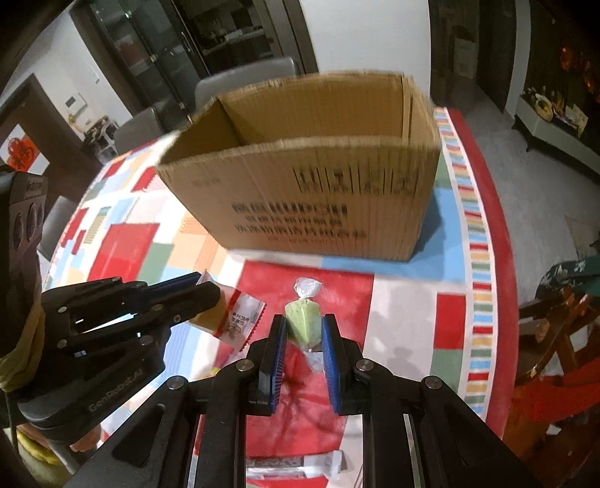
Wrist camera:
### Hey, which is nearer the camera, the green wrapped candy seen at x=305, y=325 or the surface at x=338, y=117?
The green wrapped candy seen at x=305, y=325 is nearer the lens.

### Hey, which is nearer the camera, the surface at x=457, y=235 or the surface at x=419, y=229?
The surface at x=419, y=229 is nearer the lens.

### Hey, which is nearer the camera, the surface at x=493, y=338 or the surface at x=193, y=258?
The surface at x=493, y=338 is nearer the lens.

